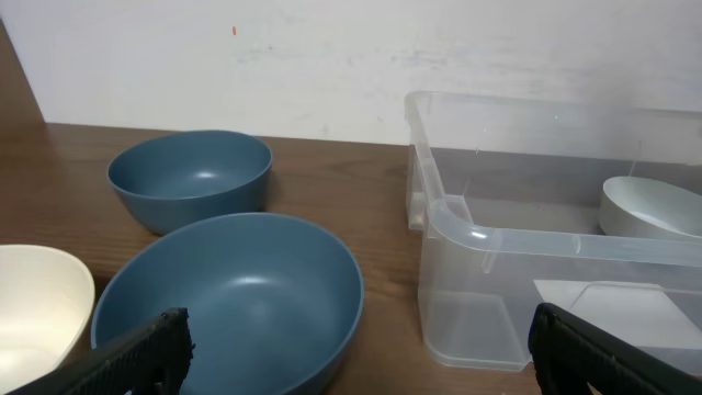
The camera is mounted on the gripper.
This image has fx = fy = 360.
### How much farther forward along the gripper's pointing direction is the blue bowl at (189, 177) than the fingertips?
Approximately 356 mm.

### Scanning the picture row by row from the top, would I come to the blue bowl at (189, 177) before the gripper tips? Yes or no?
Yes.

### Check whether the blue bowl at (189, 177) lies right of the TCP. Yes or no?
No.

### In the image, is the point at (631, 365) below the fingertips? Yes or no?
Yes.

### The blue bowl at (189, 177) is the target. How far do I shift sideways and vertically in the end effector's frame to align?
Left 214 mm / down 107 mm.

